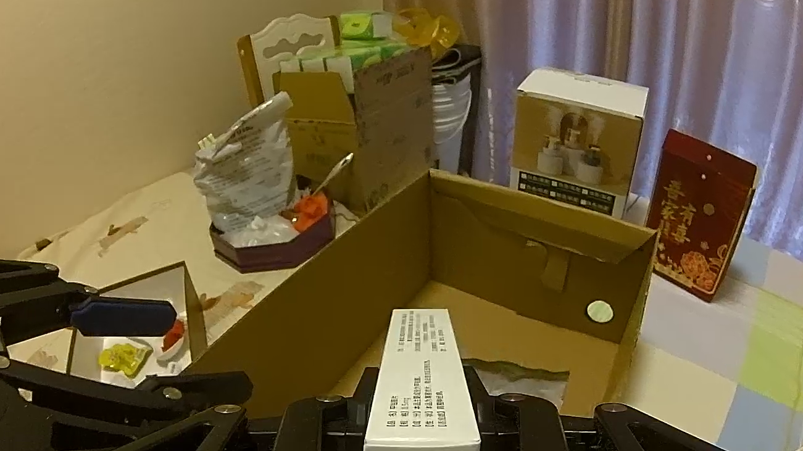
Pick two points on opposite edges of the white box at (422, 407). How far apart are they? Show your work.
Actual span ~ 2.1 cm
Opposite edges: (371, 407), (472, 407)
Span in the image = 472 - 371 = 101 px
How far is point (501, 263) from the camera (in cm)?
41.2
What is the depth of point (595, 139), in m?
0.41
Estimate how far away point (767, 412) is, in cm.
31.2
